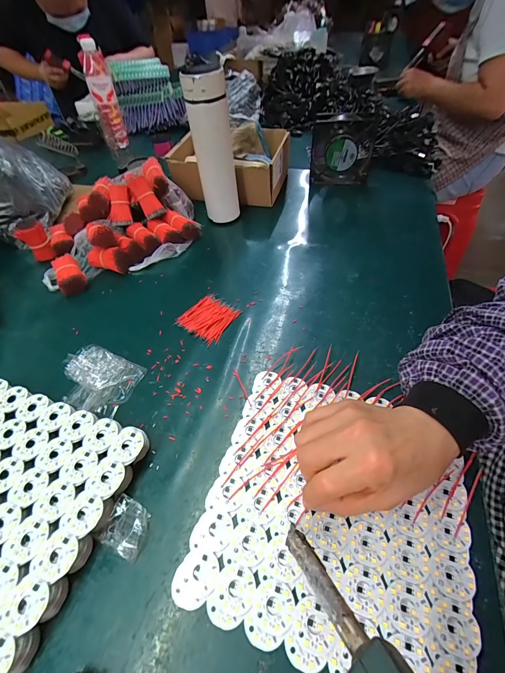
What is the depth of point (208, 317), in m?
0.42
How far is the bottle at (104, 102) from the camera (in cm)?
81.4
